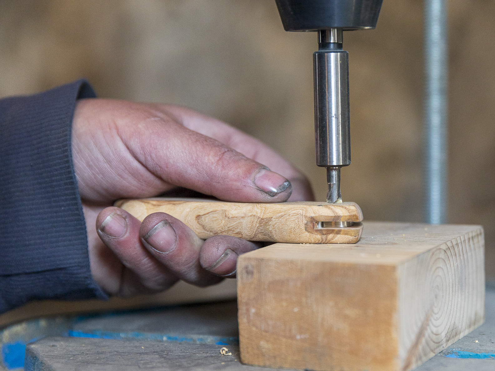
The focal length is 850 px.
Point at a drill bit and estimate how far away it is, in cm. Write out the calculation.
Location: (333, 185)
Edges: (332, 167), (334, 202)
Span in the image = √((334 − 332)² + (202 − 167)²) = 35 px
Real span ≈ 1.4 cm
Depth = focal length × real span / span in the image = 850 × 1.4 / 35 = 34.0 cm
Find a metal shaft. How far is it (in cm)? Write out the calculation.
Location: (331, 108)
Edges: (330, 28), (333, 202)
Span in the image = √((333 − 330)² + (202 − 28)²) = 174 px
Real span ≈ 6.5 cm
Depth = focal length × real span / span in the image = 850 × 6.5 / 174 = 31.8 cm
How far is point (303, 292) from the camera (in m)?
0.287
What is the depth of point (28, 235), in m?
0.374
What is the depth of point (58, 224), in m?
0.368
